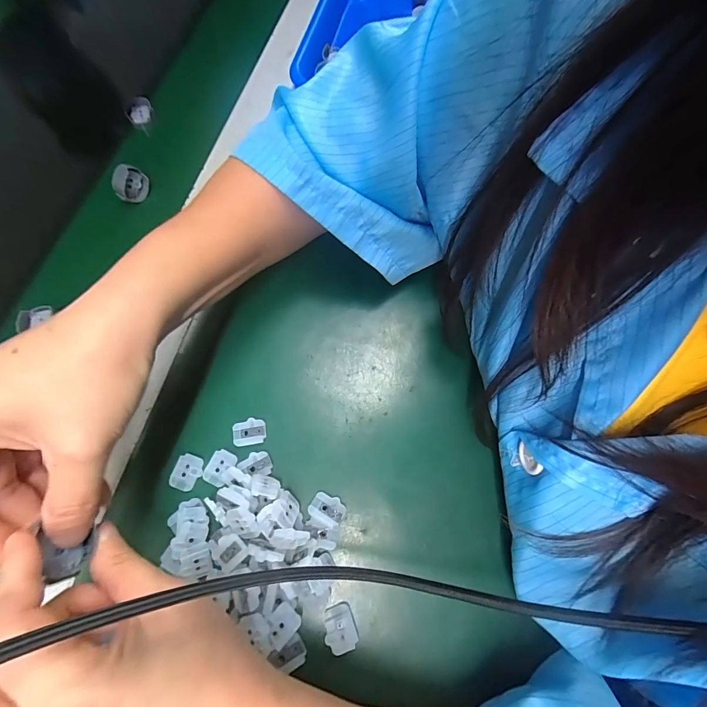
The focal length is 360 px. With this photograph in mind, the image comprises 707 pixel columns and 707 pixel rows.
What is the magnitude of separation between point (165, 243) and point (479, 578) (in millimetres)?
258

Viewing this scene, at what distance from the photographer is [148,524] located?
0.223 m

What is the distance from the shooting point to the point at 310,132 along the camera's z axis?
226 millimetres

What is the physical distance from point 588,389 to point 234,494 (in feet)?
0.662

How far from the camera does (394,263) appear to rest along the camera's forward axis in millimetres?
259

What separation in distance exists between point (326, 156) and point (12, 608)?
0.847 ft

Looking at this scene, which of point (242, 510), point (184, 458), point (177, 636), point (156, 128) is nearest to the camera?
point (177, 636)

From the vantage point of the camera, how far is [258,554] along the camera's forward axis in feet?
0.663

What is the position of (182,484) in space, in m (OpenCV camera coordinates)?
(-0.109, 0.083, 0.231)

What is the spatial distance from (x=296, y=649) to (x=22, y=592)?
137 mm

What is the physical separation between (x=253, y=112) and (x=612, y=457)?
0.423 meters

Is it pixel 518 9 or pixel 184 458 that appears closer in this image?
pixel 518 9

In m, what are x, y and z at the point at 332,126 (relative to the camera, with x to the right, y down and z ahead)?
(-0.013, -0.141, 0.225)

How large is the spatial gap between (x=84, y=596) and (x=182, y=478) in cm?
7.5

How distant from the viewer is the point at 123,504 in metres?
0.227

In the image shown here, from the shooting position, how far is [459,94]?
7.32 inches

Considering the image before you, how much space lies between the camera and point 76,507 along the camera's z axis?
0.506ft

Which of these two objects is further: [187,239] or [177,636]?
[187,239]

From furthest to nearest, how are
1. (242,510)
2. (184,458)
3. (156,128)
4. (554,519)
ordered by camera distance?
(156,128) > (184,458) > (242,510) > (554,519)

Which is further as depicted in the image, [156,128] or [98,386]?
[156,128]

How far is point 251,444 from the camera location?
241mm

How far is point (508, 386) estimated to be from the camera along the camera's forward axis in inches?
8.31

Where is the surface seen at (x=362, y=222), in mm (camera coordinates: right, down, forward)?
(6, -85, 234)
